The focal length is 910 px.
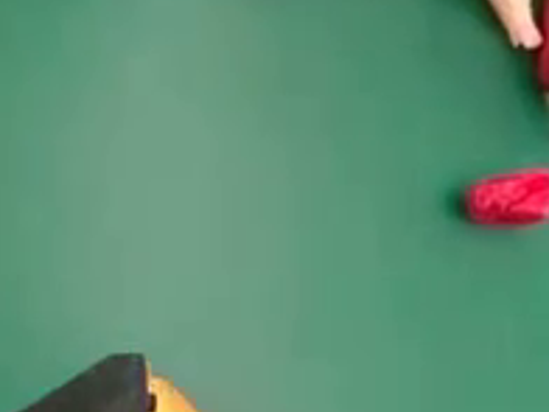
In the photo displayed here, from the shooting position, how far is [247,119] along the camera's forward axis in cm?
34.8

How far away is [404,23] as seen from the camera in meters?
0.380

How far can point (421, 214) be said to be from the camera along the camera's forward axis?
1.196 ft

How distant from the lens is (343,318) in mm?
345

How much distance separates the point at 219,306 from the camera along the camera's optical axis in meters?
0.330

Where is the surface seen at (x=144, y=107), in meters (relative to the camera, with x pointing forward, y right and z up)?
(0.335, -0.048, 0.036)

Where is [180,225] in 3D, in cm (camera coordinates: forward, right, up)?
(33.1, -3.4, -0.7)

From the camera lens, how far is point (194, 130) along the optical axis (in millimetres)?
340

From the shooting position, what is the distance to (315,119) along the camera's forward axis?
357mm

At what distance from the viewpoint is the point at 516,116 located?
38.9cm

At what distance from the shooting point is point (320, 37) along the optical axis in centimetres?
36.5

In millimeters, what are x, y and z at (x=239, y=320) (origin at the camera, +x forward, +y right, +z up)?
(331, -13, -42)
